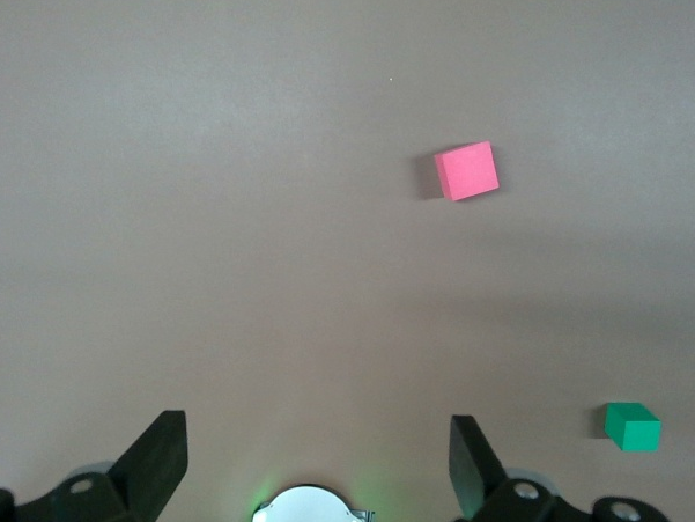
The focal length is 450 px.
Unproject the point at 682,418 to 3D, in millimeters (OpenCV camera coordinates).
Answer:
(515, 241, 677)

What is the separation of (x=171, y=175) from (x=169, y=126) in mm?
65

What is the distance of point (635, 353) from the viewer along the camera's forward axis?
658 mm

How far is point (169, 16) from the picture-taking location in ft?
1.92

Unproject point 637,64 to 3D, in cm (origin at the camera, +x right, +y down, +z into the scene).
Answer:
(37.1, -25.1, 57.3)

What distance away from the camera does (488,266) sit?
63.9 centimetres

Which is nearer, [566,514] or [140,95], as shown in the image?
[566,514]

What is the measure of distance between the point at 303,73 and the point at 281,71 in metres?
0.03

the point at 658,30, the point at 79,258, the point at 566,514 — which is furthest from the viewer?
the point at 79,258

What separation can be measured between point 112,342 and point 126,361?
3.7cm

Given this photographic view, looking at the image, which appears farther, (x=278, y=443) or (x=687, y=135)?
(x=278, y=443)

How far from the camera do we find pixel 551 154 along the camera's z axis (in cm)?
60.2

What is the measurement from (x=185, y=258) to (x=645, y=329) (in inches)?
26.84

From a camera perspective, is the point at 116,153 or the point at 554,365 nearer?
the point at 116,153

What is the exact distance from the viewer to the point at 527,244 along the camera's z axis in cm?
63.0

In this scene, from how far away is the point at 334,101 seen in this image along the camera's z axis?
599 millimetres

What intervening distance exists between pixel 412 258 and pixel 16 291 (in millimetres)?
600

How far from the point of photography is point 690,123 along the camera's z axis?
58.5cm

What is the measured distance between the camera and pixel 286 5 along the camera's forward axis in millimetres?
575

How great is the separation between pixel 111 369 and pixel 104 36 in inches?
19.01

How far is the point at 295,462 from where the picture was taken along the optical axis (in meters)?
0.72

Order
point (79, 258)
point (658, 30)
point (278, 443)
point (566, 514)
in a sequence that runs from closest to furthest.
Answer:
point (566, 514), point (658, 30), point (79, 258), point (278, 443)

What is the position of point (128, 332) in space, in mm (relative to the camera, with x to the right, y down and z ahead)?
(-336, 110, 684)
